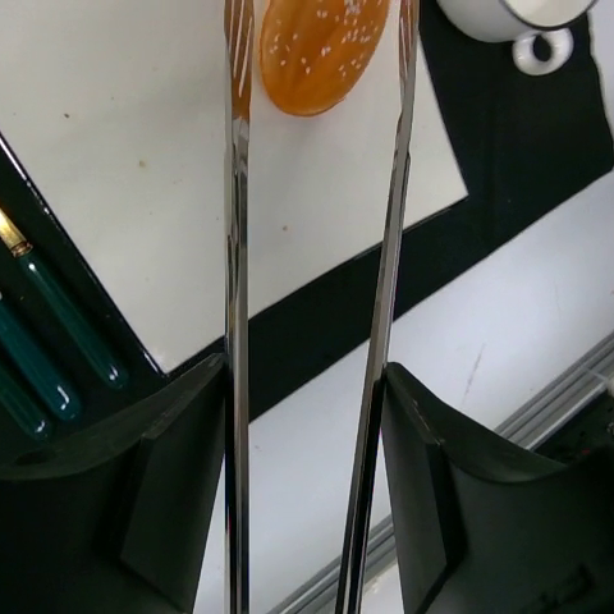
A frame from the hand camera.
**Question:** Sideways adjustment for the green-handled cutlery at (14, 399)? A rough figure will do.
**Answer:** left: 0.14 meters

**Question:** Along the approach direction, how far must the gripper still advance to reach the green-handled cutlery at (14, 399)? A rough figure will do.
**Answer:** 0.04 meters

